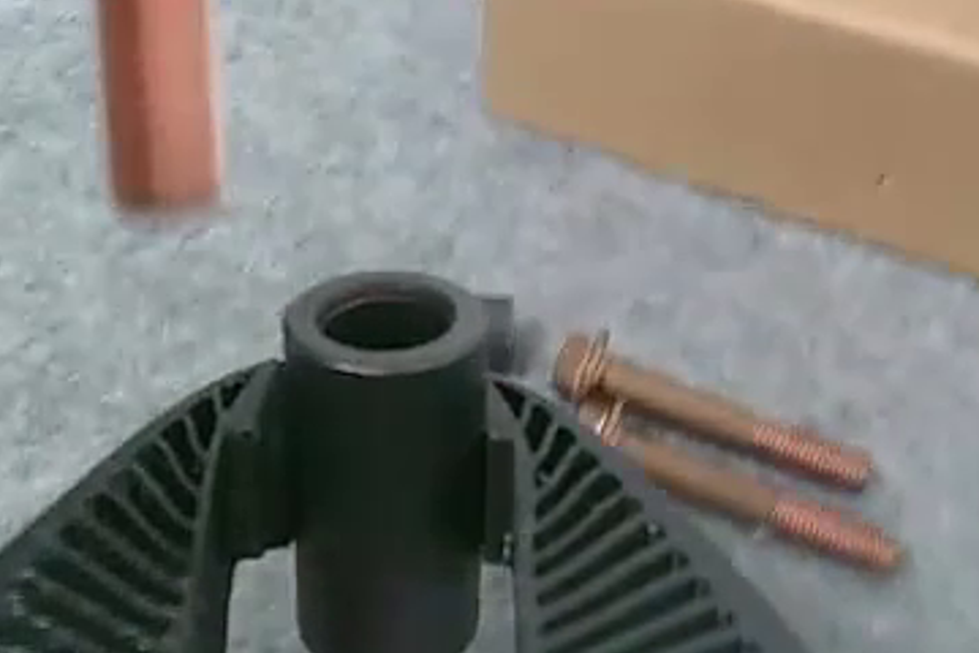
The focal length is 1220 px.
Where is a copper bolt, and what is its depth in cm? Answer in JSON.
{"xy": [586, 368], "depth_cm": 28.7}
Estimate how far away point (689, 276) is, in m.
0.329
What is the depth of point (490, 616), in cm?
26.0
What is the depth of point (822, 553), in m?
0.272
